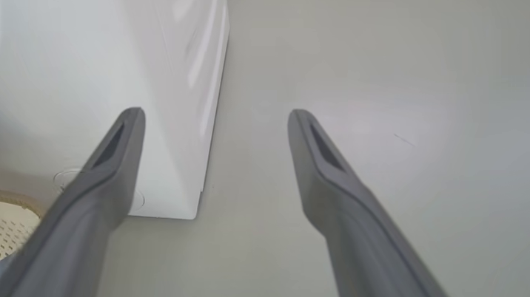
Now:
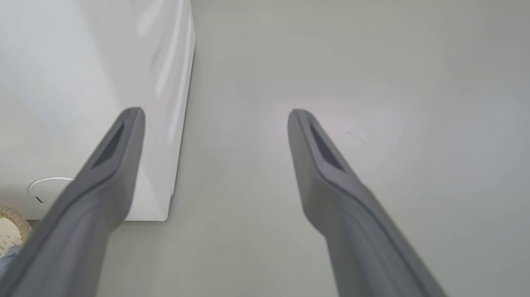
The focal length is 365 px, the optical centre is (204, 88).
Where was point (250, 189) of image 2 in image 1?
[284, 191]
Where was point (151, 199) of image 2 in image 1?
[180, 195]
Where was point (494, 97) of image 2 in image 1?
out of view
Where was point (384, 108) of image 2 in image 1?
[435, 109]
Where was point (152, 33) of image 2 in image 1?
[187, 19]
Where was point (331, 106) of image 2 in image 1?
[375, 105]
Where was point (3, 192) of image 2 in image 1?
[27, 181]
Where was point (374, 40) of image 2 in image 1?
[423, 35]
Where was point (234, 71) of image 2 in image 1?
[269, 64]
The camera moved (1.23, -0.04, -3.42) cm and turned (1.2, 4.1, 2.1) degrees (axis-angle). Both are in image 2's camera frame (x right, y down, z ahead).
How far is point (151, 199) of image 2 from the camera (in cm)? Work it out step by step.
Same point in image 1: (180, 195)
Lens distortion: small
Without the rotation = (180, 195) rotated by (-1.2, -4.1, -2.1) degrees = (158, 205)
Parallax in x = 158 - 151 = 7 px, too small to triangulate
Depth by eye: about 44.8 cm
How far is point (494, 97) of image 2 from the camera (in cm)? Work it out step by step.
Same point in image 1: out of view, so can't triangulate
Depth by eye: about 60.5 cm
